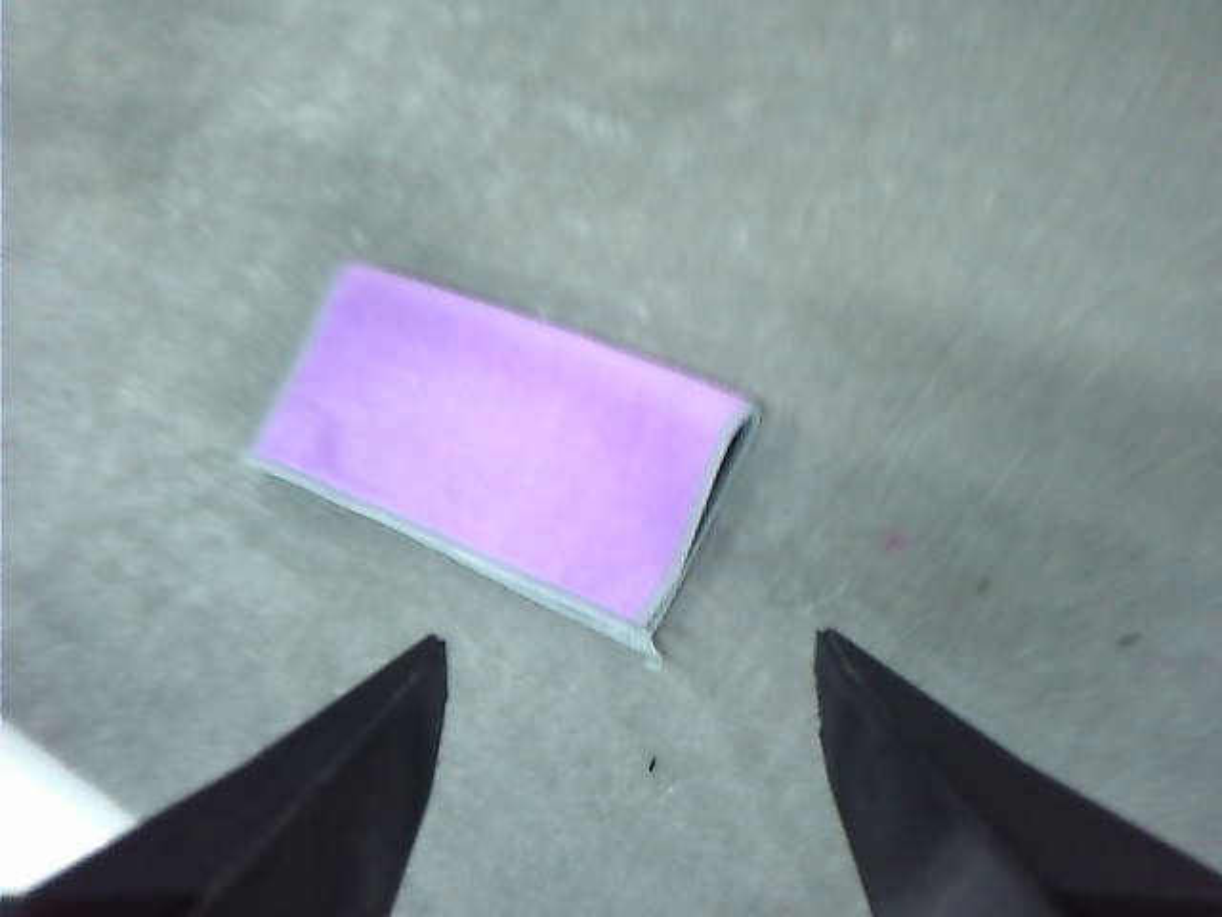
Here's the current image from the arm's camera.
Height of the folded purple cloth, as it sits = 0.9 in
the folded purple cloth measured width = 4.6 in
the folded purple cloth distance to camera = 15.5 in
